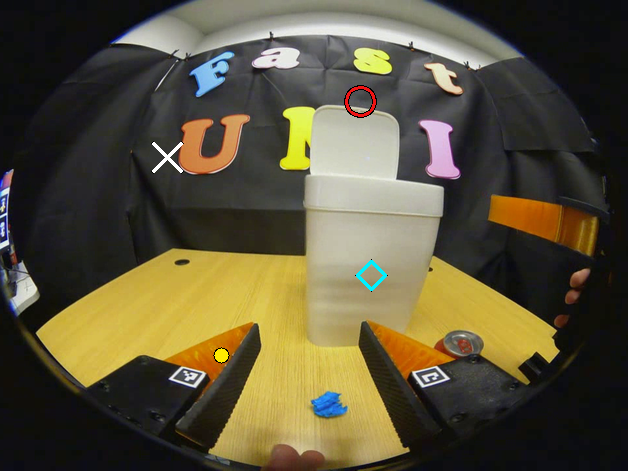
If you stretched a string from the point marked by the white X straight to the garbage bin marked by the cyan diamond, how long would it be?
Just about 33.9in.
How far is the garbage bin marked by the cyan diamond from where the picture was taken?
It's about 10.1in away.
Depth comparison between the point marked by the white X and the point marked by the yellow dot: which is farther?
That would be the point marked by the white X.
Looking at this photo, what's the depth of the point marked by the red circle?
Its depth is about 25.3in.
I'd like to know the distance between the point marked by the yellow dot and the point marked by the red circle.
Close to 35.5in.
